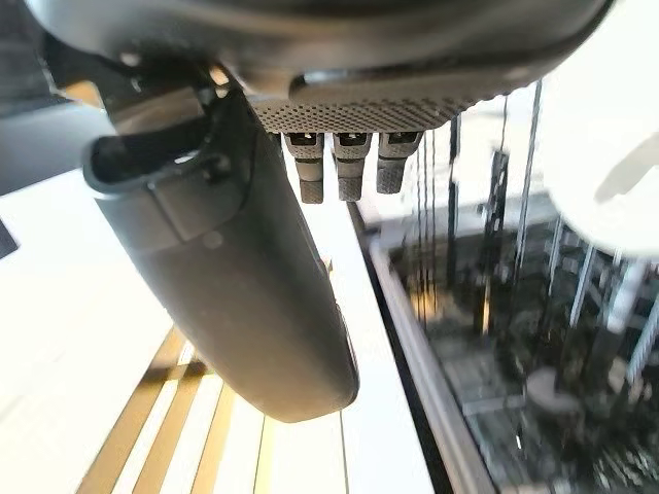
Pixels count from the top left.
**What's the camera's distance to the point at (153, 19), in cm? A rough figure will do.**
Depth: 4 cm.

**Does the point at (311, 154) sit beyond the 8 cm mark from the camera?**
Yes

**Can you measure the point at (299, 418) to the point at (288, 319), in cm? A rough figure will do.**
About 4 cm apart.

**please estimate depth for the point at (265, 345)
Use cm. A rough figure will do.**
The point at (265, 345) sits about 7 cm away.

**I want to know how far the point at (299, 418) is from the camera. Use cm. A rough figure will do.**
It's roughly 9 cm from the lens.

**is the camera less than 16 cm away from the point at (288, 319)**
Yes

